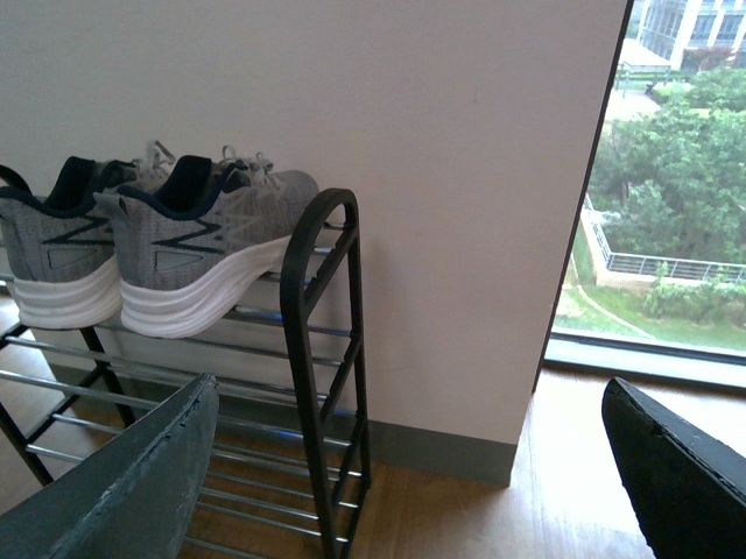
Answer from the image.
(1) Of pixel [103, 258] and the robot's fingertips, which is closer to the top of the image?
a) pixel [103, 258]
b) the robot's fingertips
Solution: a)
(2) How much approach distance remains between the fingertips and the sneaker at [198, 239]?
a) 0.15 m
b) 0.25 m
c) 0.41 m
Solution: b)
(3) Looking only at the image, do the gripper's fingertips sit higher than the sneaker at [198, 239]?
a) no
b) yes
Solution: a)
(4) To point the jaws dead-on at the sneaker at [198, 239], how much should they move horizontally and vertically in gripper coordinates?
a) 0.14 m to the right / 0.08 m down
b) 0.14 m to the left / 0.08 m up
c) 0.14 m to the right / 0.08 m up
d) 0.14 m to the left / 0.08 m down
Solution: d)
